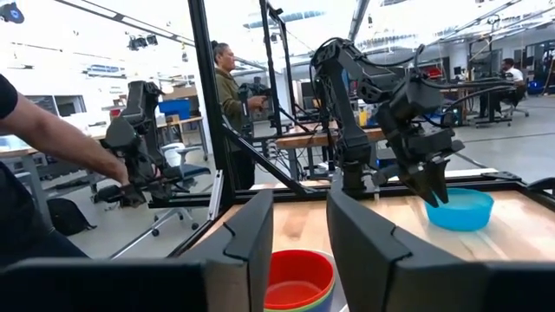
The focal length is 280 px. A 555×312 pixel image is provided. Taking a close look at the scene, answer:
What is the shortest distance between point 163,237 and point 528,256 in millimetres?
2705

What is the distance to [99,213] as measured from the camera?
3.539 m

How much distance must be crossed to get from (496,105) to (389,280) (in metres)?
6.111

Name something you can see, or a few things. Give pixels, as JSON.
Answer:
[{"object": "standing person", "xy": [227, 82]}]

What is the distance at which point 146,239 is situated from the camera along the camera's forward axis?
8.567 feet

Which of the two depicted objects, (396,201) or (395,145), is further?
(396,201)

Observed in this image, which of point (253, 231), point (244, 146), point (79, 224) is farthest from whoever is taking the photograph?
point (79, 224)

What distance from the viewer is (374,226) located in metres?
0.074

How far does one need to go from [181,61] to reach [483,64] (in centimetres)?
549.5

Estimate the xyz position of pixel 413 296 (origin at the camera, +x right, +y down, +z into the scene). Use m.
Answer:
(0.026, 0.026, 0.052)

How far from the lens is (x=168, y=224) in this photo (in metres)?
2.879

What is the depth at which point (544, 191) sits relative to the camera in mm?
573

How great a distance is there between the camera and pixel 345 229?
0.277ft

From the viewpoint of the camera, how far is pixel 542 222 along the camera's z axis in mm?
491

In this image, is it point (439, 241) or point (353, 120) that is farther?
point (353, 120)

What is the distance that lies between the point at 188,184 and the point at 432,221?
2.488 m

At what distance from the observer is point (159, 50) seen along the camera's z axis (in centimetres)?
516.4

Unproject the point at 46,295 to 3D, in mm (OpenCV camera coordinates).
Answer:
(-28, 17, 34)
